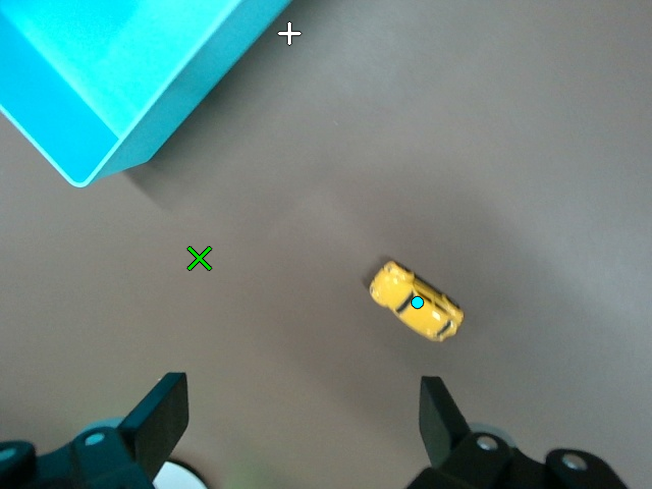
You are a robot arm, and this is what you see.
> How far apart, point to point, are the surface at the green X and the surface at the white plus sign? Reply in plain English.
Taking depth into account, the surface at the green X and the surface at the white plus sign are 26.9 cm apart.
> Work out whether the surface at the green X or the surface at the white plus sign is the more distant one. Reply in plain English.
In terms of distance to the camera, between the surface at the green X and the surface at the white plus sign the larger belongs to the surface at the green X.
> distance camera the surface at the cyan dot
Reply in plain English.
Along the camera's viewing axis, the surface at the cyan dot is 41.7 cm out.
